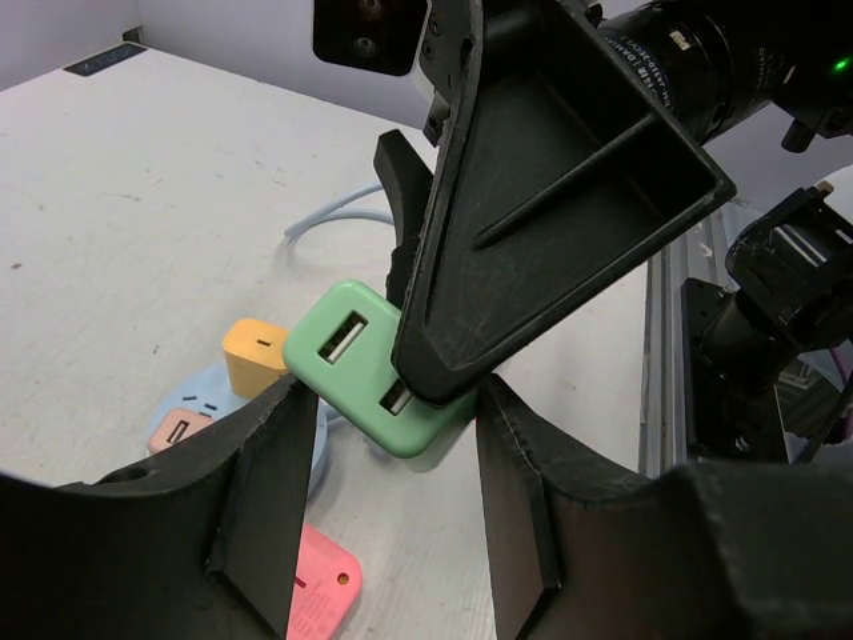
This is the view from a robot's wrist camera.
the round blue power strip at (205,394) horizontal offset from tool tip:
left by 122mm
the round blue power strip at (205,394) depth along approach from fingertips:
83mm
